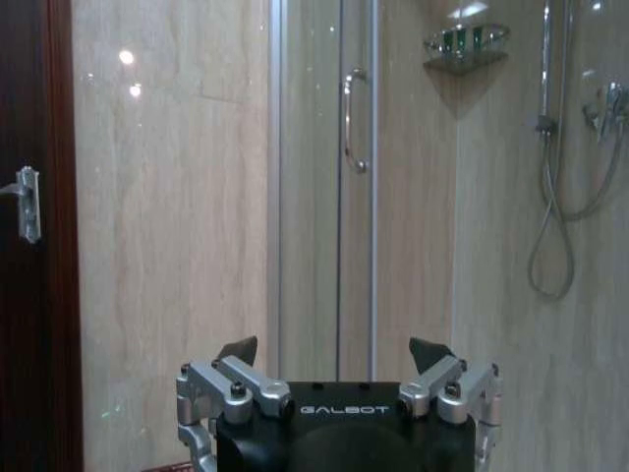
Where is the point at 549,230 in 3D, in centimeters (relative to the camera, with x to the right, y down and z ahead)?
(78.9, -2.0, 108.9)

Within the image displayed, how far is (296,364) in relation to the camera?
1.04m

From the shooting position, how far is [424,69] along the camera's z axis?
4.347 ft

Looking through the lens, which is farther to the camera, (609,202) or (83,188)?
(609,202)

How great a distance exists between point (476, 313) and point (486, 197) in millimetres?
359

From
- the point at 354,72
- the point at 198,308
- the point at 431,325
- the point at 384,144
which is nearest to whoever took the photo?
the point at 354,72

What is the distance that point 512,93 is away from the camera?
1210 mm

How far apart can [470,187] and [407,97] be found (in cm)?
39.4

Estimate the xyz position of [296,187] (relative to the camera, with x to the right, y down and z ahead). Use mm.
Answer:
(-72, -126, 1048)

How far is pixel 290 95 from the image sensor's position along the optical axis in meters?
1.03

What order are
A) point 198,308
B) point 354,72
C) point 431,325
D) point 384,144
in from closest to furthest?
point 354,72, point 198,308, point 384,144, point 431,325

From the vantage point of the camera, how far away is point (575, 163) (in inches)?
40.50

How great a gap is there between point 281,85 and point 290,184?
234 millimetres

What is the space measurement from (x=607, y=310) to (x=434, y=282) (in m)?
0.56

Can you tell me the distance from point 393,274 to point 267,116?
0.67 metres

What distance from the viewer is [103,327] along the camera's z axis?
84.6 centimetres

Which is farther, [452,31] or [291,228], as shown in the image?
[452,31]

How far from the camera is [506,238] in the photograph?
1.22 metres

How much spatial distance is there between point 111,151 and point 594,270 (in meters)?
1.42

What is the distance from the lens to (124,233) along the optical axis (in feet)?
2.81

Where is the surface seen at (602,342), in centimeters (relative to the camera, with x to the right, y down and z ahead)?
(85.7, 23.6, 96.2)

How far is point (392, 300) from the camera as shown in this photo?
1.29 m

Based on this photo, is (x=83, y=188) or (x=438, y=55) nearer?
(x=83, y=188)
